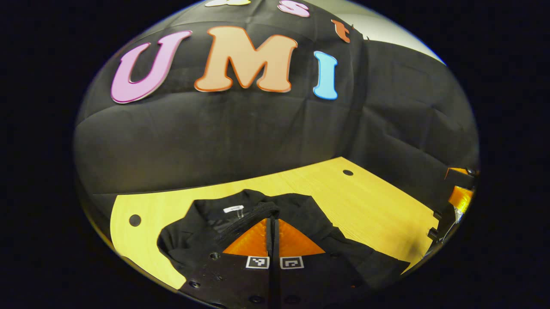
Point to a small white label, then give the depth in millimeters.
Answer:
(233, 209), 320 millimeters

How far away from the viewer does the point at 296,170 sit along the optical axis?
1.882 feet

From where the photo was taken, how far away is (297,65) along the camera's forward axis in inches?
15.01

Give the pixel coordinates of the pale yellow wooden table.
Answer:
(365,201)

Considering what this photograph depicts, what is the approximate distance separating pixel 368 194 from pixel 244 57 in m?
0.684

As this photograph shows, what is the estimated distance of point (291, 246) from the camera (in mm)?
79

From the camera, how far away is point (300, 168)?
0.589 metres

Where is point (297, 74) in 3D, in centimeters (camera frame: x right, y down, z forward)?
(8.3, -33.2, 40.3)

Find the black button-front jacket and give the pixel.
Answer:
[296,219]

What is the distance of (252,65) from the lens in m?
0.326

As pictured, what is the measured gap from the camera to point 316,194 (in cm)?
42.3

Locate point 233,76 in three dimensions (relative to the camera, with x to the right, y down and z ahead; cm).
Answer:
(-12.3, -27.1, 33.1)

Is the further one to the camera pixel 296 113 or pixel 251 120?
pixel 296 113

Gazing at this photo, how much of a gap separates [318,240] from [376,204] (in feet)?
0.965

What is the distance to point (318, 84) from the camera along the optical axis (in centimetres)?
45.5

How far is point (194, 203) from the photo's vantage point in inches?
11.73

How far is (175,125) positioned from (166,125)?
0.097 ft

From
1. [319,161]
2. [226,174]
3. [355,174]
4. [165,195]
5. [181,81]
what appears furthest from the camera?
[319,161]

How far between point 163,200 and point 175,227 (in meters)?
0.135

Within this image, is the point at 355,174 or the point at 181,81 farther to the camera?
the point at 355,174
